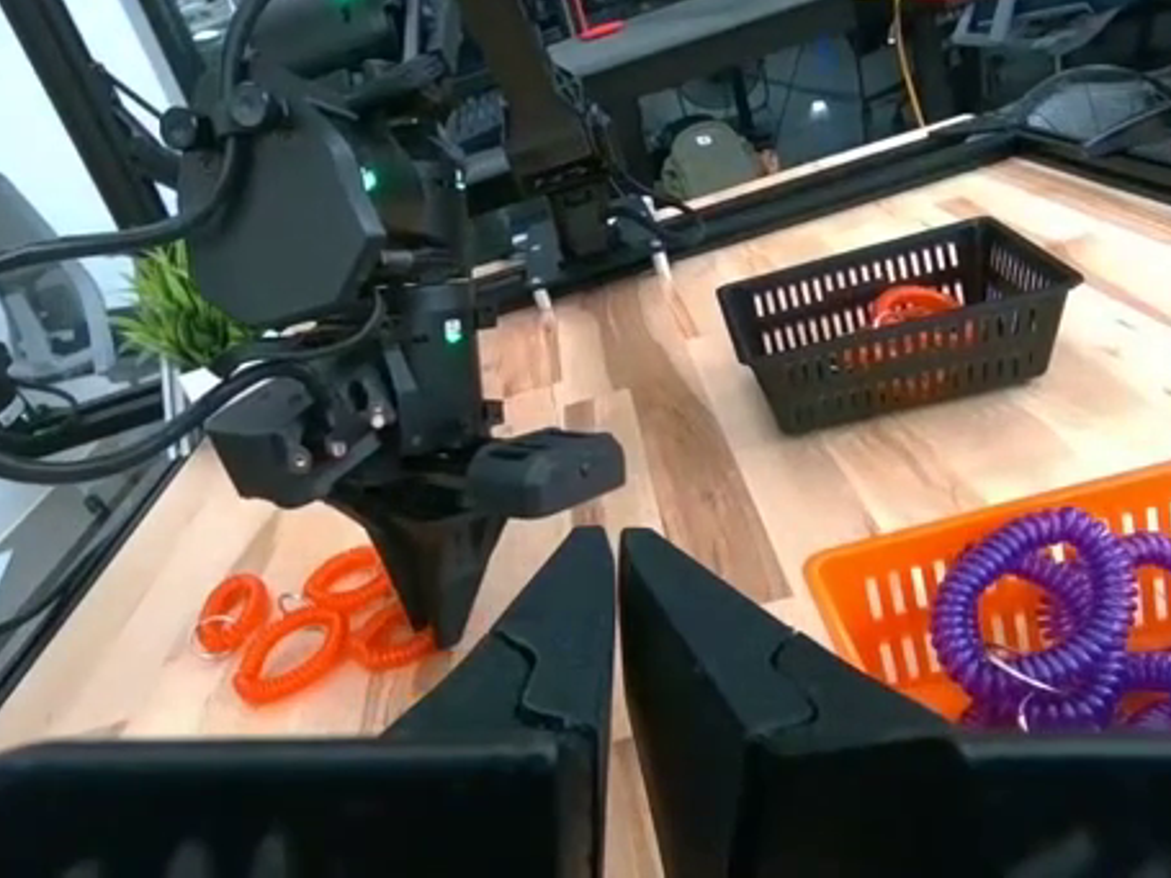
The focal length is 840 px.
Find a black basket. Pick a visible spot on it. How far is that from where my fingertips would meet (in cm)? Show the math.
Where the fingertips would meet: pixel (626, 557), depth ≈ 10.9 cm
Black basket: pixel (842, 372), depth ≈ 40.7 cm
Forward = object depth − fingertip depth = 40.7 − 10.9 = 29.8 cm
Right of the fingertips ≈ 13.5 cm
Down from the fingertips ≈ -4.0 cm
Total distance = √(forward² + right² + down²) = √(29.8² + 13.5² + (-4.0)²) = 33.0 cm
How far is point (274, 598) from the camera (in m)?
0.452
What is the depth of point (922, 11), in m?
2.389
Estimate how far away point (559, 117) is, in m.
0.640
